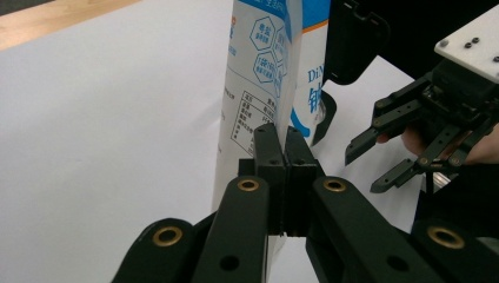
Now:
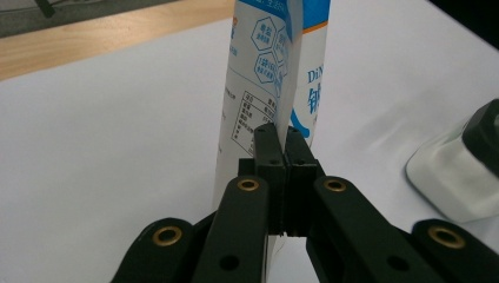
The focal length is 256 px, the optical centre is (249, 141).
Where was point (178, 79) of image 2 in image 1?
[5, 100]
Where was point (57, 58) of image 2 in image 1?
out of view
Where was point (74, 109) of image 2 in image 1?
out of view
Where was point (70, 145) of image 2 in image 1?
out of view
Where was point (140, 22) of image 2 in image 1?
out of view
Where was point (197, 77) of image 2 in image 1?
[28, 94]
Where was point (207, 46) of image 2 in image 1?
[40, 61]
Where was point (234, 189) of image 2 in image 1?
on the gripper
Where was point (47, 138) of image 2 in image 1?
out of view
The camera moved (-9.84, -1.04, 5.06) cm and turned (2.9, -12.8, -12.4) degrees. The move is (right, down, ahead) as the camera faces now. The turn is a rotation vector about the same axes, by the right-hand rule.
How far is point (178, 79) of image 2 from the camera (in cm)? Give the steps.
Same point in image 1: (5, 100)
Lens distortion: small
Without the rotation = (5, 100) rotated by (-2.9, 12.8, 12.4) degrees = (108, 81)
Disparity in x = 108 - 178 = -70 px
Pixels from centre = 108 - 249 = -141 px
Depth = (focal length * move right - pixels from centre * move ahead) / disparity = (256 * (-9.84) - (-141) * 5.06) / (-70) = (-2519.04 - (-713.46)) / (-70) = -1805.58 / (-70) = 25.8 cm
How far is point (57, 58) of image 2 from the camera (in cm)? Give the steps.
Same point in image 1: out of view, so can't triangulate
Depth ~ 23.9 cm
